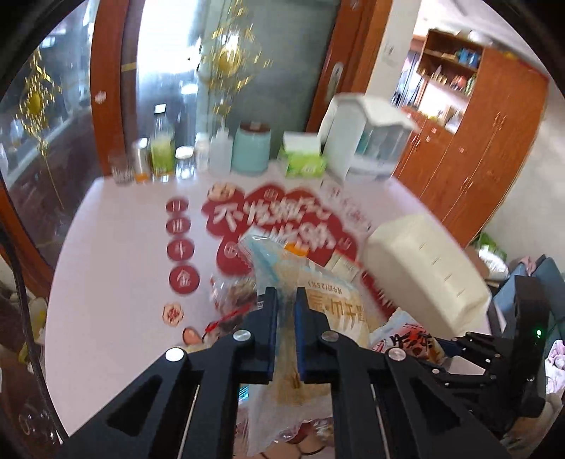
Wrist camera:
1. Please tell me the depth of the desk near (117, 247) as seen from the camera.
About 34.5 cm.
2. From the camera's viewpoint, is the spot at pixel (185, 223) closer in than the spot at pixel (406, 279)?
No
3. camera to the spot at pixel (418, 189) distance pls
It's about 182.6 cm away.
4. I need to know which is nearer the camera, the spot at pixel (121, 151) or the spot at pixel (275, 108).
Pretty sure it's the spot at pixel (121, 151).
